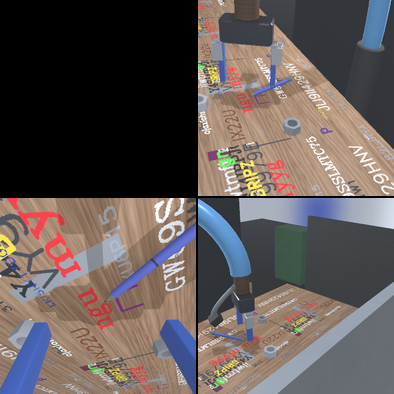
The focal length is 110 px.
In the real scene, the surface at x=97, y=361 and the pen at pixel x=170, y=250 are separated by 22 centimeters, point to point.
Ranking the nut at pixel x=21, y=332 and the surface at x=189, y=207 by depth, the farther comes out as the nut at pixel x=21, y=332.
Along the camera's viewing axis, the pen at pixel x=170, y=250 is 10 centimeters out.
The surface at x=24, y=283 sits 12 centimeters from the camera.
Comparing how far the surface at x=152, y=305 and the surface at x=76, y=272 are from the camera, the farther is the surface at x=152, y=305.
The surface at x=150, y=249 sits 10 centimeters from the camera.
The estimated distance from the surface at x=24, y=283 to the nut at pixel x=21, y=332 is 6 centimeters.
